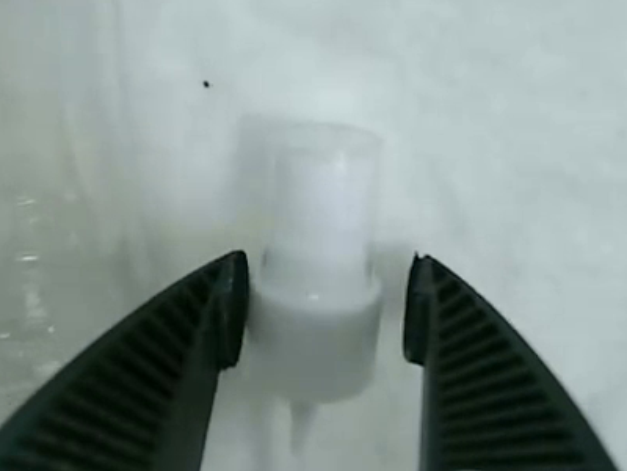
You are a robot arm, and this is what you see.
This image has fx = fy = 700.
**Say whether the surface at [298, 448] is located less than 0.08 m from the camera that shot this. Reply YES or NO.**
NO

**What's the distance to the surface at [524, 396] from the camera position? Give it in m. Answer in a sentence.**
From the lens, the surface at [524, 396] is about 0.097 m away.

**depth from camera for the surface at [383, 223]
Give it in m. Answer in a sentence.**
The surface at [383, 223] lies at roughly 0.131 m from the camera.

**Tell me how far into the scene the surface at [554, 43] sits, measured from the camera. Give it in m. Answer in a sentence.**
Judging by eye, the surface at [554, 43] is 0.118 m from the camera.

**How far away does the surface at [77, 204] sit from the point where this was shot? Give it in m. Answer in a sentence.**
Looking through the camera, the surface at [77, 204] is about 0.130 m away.

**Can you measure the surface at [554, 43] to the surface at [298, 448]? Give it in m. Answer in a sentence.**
Between the surface at [554, 43] and the surface at [298, 448], the distance is 0.094 m.

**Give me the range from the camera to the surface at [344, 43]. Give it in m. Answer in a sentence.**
The photo places the surface at [344, 43] at a depth of 0.118 m.

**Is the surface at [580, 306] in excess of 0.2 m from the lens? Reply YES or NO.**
NO

